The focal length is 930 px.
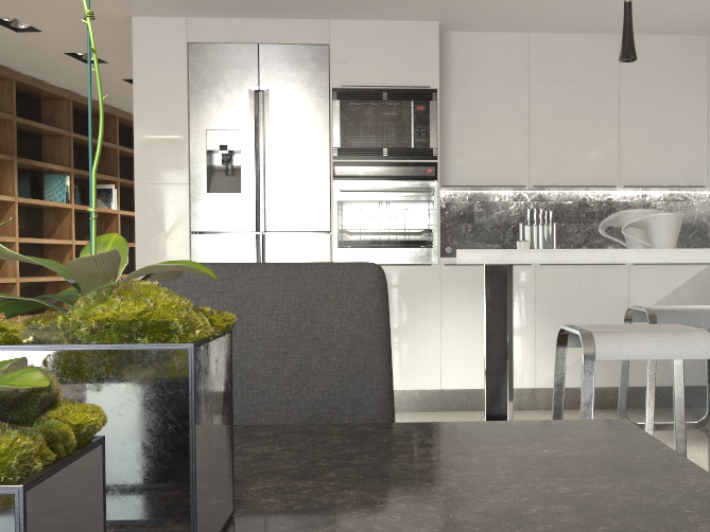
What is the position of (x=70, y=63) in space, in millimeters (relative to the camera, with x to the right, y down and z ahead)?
(-2141, -1541, 7429)

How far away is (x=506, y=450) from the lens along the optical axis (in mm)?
984

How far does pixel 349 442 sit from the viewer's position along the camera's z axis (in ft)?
3.46

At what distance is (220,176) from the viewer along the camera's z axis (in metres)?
6.11

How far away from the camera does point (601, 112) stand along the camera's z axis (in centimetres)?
615

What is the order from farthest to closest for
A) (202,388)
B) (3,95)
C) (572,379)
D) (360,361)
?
(3,95) > (572,379) > (360,361) > (202,388)

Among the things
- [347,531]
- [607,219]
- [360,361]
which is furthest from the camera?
[607,219]

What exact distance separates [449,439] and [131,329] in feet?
1.76

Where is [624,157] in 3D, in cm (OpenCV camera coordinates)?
(181, -73, 615)

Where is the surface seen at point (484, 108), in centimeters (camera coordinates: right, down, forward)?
(86, -105, 618)

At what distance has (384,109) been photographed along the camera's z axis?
235 inches

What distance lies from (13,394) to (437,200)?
219 inches

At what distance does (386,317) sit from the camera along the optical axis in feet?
4.78

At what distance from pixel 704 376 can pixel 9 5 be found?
16.0 ft

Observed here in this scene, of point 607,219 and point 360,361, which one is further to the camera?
point 607,219

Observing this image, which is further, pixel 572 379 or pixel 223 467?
pixel 572 379

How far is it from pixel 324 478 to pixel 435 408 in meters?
5.19

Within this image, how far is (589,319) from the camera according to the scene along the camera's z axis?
5908 millimetres

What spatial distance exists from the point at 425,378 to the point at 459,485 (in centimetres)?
515

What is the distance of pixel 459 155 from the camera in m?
6.19

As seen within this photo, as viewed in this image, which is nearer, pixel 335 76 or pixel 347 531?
pixel 347 531

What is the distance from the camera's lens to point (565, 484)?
826 mm

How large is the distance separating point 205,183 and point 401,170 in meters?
1.23
